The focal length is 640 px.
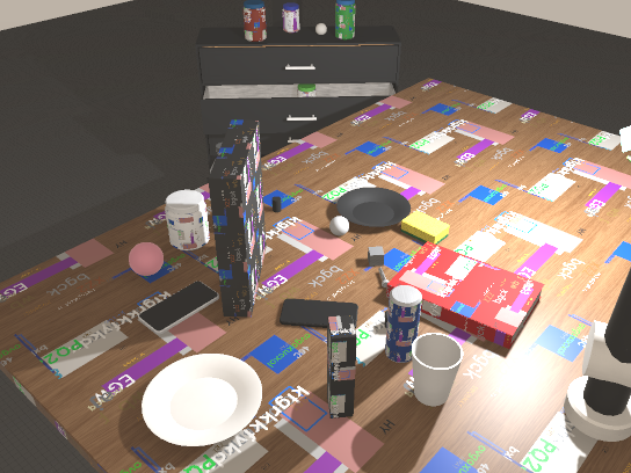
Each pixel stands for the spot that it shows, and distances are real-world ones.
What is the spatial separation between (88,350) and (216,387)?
9.76 inches

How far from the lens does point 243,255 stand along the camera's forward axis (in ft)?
3.652

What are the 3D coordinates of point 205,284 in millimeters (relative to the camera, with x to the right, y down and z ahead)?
(-215, 94, 1273)

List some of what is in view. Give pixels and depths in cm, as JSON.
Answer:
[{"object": "jar", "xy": [187, 219], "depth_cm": 131.4}, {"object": "sponge", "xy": [425, 227], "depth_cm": 137.8}, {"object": "plate", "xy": [202, 399], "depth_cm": 103.2}]

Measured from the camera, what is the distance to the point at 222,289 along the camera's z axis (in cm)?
115.9

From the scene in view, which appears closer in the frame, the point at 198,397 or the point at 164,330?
the point at 198,397

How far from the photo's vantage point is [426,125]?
186.1 centimetres

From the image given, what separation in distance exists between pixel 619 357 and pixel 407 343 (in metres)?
0.325

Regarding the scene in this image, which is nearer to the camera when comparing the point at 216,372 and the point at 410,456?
the point at 410,456

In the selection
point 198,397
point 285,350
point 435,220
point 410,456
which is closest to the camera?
point 410,456

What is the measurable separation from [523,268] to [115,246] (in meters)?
0.854

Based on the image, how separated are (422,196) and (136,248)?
676mm

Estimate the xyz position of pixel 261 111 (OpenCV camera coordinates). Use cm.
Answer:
(-20.2, -46.7, 241.3)

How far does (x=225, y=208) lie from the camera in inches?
41.69

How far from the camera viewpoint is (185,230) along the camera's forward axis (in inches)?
52.26

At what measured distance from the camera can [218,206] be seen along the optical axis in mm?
1058

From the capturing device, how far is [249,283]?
1.162 meters

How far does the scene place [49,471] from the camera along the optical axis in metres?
1.803
